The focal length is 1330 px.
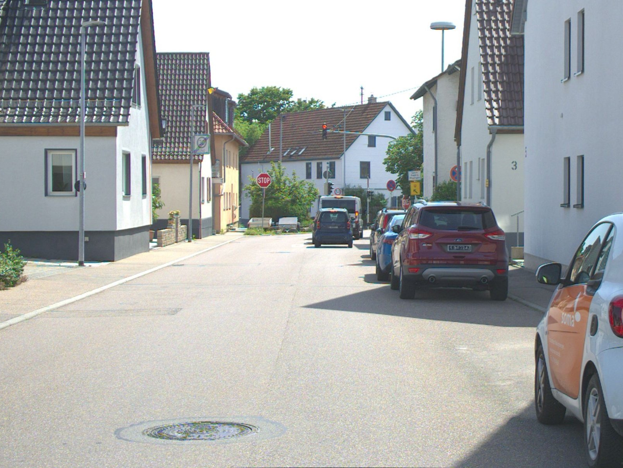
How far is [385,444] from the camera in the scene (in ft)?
28.2

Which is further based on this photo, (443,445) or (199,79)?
(199,79)

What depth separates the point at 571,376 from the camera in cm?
851

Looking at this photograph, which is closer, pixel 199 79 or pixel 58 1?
pixel 58 1

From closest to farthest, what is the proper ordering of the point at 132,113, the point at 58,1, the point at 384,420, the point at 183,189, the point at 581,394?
the point at 581,394 → the point at 384,420 → the point at 132,113 → the point at 58,1 → the point at 183,189

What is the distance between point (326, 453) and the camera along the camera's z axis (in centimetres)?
832

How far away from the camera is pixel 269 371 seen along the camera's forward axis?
40.8 feet

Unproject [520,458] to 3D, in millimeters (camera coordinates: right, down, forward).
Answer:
(1286, 1371, 8191)

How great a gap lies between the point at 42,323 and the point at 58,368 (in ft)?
17.5

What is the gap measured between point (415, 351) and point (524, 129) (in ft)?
77.2

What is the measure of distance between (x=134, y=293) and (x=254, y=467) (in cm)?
1721

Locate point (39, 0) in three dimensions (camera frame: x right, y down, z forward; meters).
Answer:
(-8.32, -7.10, 40.99)

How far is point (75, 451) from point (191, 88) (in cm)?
6144

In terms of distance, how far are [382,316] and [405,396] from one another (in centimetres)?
802

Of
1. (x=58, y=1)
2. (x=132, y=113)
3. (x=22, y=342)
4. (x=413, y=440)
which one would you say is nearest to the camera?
(x=413, y=440)

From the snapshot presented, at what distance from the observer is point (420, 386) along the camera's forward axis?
11380 millimetres

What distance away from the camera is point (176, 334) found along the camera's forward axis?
16.2 m

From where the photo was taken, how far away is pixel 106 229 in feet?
126

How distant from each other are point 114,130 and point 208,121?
29.7m

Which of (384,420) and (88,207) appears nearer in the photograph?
(384,420)

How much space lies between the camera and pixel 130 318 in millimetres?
18902

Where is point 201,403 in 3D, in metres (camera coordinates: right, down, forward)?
(-0.85, 1.30, 10.35)

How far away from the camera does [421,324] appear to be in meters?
17.7
